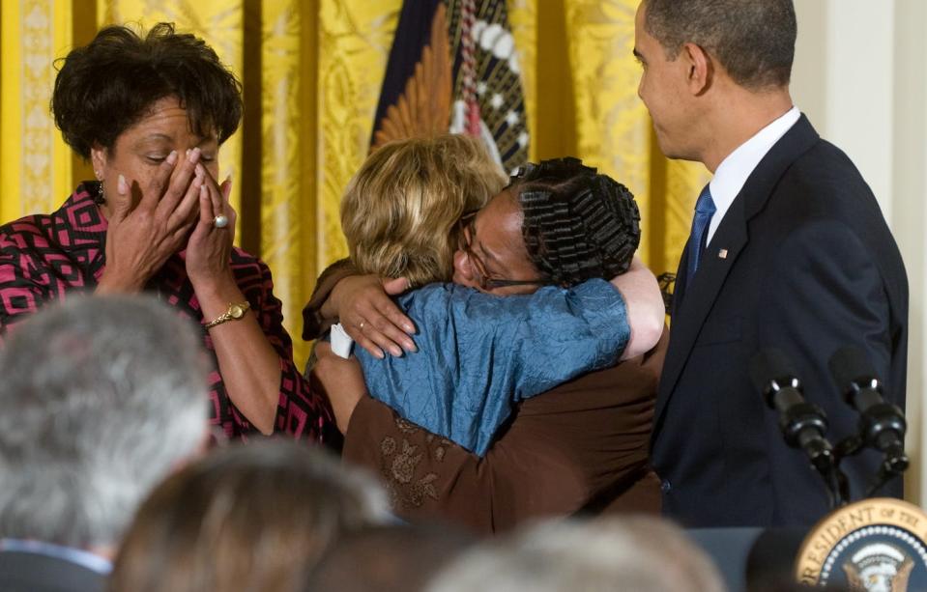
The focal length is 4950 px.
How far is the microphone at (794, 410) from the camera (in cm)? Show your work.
Edge pixels: (765, 351), (826, 470)
True size across the line of sight ~ 15.9 cm
Apparent size = sqrt((826 - 765)**2 + (470 - 351)**2) = 134 px
Distance from the camera = focal length * true size / apparent size = 4950 * 15.9 / 134 = 587.4 cm
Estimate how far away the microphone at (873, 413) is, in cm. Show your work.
Edge pixels: (855, 351), (889, 477)
True size across the line of sight ~ 15.5 cm
Apparent size = sqrt((889 - 855)**2 + (477 - 351)**2) = 131 px
Distance from the camera = focal length * true size / apparent size = 4950 * 15.5 / 131 = 585.7 cm
